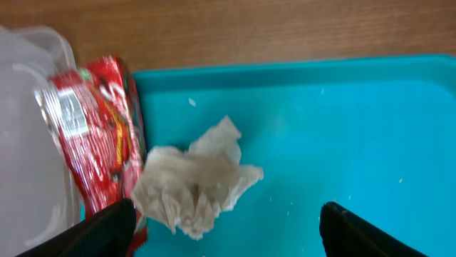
Q1. To give the paper wad at pixel (196, 181) more sideways clearance from the snack wrapper at pixel (100, 135), which way should the paper wad at pixel (196, 181) be slid in the image, right or left?
A: left
B: right
A1. B

Q2. Working up from the photo's lower edge, would the snack wrapper at pixel (100, 135) be met later than the paper wad at pixel (196, 181)?
A: yes
B: no
A2. A

Q3. Is the right half of the image free of the part of the teal tray at pixel (342, 128)?
A: no
B: yes
A3. A

